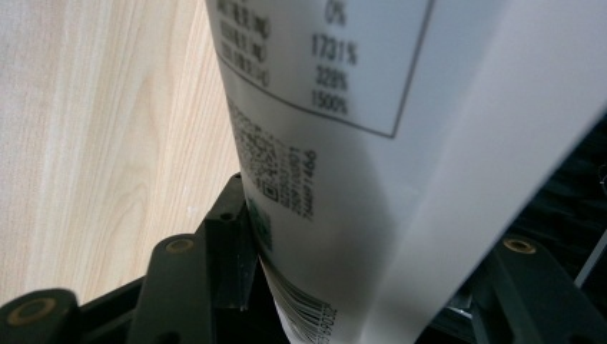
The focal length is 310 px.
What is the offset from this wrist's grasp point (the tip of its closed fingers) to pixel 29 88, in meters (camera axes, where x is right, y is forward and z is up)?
(-0.126, 0.020, 0.042)

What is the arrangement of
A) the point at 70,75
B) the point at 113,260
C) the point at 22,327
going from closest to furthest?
the point at 22,327 < the point at 70,75 < the point at 113,260

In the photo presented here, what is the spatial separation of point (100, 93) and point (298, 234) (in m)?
0.15

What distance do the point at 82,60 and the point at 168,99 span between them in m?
0.07

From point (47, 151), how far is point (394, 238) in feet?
0.55

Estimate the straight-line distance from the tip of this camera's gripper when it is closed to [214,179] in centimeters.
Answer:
22.5

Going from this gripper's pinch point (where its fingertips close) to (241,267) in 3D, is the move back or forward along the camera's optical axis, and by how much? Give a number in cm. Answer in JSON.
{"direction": "back", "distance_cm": 3.3}

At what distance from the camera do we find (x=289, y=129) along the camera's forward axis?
0.05 meters

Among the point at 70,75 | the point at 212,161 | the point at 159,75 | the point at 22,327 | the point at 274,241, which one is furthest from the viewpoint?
the point at 212,161

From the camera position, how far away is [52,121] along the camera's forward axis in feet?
0.48

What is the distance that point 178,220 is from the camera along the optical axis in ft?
0.92

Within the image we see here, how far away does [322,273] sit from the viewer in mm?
72

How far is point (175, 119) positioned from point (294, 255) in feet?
0.61

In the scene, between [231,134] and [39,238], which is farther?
[231,134]

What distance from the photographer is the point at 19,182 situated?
14.2cm

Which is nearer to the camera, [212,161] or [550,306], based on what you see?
[550,306]

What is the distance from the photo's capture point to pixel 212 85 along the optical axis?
0.25 metres

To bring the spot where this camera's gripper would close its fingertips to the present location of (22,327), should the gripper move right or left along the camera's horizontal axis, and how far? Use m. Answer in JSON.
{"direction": "left", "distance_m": 0.055}

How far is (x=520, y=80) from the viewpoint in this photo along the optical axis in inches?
1.52

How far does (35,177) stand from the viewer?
0.485ft

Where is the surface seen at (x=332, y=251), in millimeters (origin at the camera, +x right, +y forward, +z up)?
(6, 66, -17)

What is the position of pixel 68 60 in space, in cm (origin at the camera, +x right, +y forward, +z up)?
(-10.8, 14.2, 5.1)

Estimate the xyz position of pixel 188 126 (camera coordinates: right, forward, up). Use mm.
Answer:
(-90, 243, 35)

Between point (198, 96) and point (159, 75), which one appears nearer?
point (159, 75)

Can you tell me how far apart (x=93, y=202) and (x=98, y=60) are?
0.08m

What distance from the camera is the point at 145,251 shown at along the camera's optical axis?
25.0 centimetres

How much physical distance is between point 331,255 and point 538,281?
41mm
